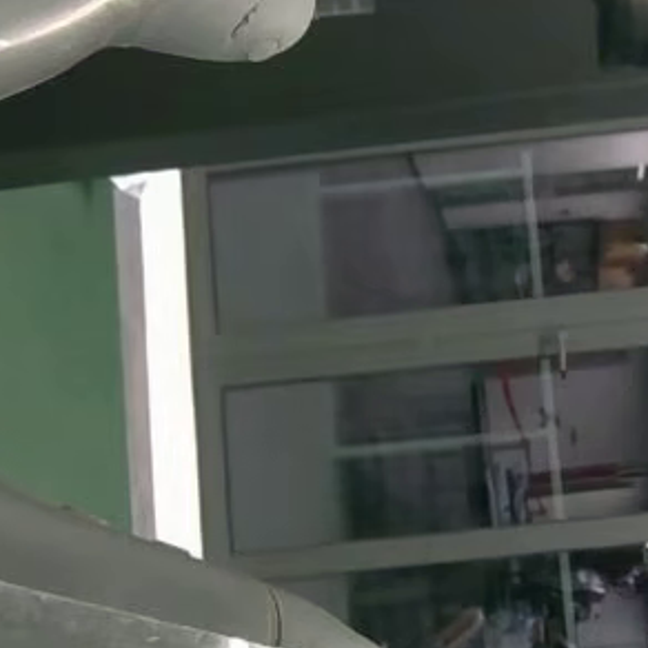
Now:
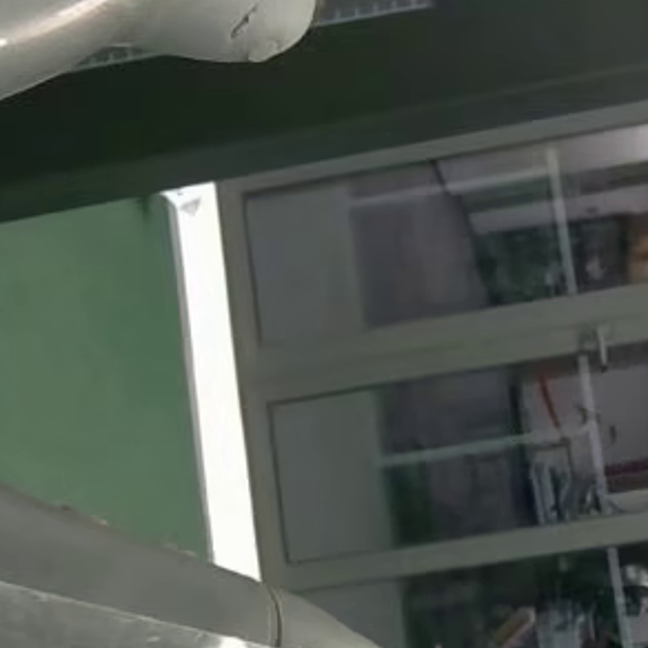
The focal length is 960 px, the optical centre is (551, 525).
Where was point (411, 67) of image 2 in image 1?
[350, 77]
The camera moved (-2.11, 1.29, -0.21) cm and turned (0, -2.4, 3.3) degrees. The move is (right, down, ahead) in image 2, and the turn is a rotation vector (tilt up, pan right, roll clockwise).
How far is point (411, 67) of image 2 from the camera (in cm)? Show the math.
In image 1: (350, 77)
Lens distortion: small
Corrected for the turn = (350, 77) rotated by (0, 2.4, -3.3) degrees = (366, 92)
Disparity in x = 366 - 411 = -45 px
Pixels from centre = 366 - 551 = -185 px
Depth = (focal length * move right - pixels from centre * move ahead) / disparity = (960 * (-2.11) - (-185) * (-0.21)) / (-45) = (-2025.6 - 38.85) / (-45) = -2064.45 / (-45) = 45.9 cm
